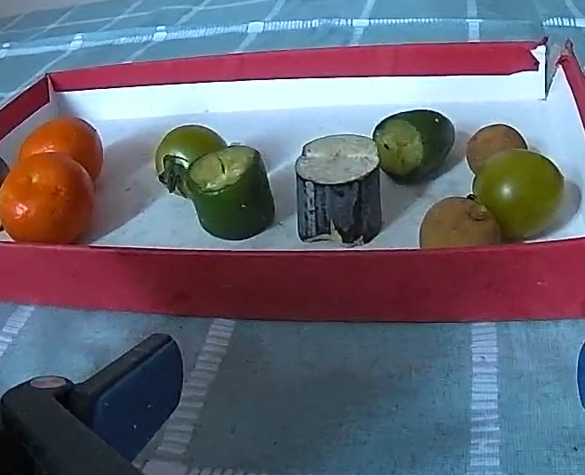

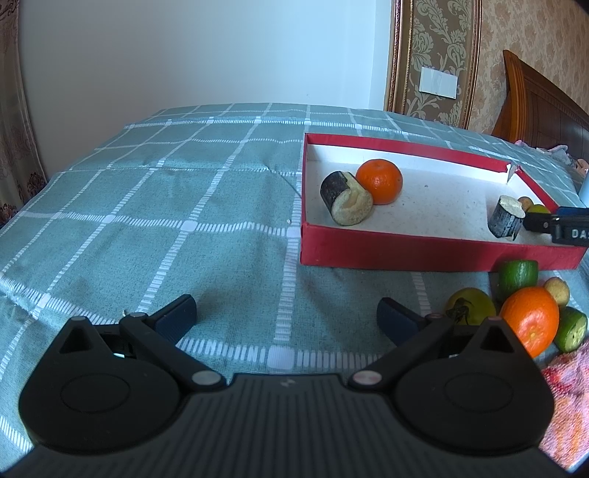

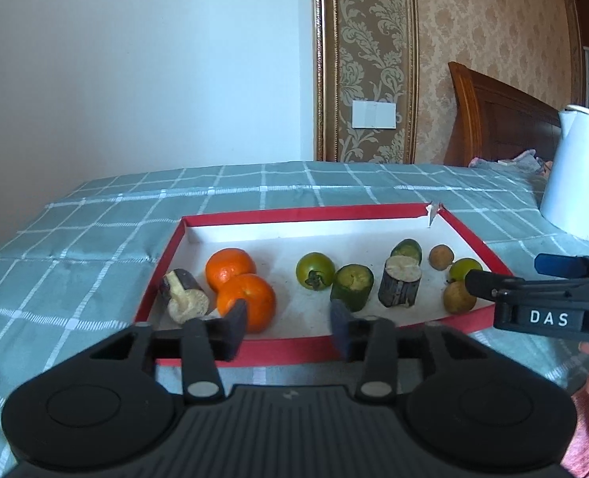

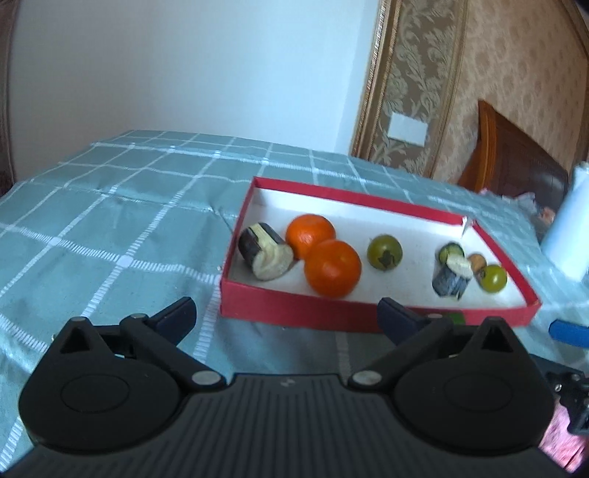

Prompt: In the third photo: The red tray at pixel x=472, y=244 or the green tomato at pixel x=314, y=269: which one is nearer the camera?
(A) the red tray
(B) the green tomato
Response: B

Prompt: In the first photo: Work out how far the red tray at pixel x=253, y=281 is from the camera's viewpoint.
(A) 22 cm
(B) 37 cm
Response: A

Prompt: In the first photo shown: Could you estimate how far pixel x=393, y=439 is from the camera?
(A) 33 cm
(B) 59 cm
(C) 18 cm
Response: C

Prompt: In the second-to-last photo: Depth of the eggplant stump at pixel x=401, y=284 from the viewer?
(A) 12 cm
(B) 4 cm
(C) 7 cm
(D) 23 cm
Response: D

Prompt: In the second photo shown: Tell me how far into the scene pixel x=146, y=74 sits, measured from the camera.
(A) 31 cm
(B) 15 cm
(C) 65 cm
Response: C

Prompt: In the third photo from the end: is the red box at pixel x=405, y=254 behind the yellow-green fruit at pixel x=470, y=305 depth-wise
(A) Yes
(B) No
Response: A

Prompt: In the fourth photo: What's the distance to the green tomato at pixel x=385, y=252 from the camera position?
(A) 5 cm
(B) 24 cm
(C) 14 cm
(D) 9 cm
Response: B

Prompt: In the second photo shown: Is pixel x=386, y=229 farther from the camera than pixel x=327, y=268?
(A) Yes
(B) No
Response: A

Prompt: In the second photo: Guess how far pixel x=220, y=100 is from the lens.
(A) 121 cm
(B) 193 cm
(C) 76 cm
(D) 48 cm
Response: C

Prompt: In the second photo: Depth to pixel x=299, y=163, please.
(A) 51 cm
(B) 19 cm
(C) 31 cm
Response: C

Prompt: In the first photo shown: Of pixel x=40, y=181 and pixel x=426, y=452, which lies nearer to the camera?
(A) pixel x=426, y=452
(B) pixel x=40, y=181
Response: A

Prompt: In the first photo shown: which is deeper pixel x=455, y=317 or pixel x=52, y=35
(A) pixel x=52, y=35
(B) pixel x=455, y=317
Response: A

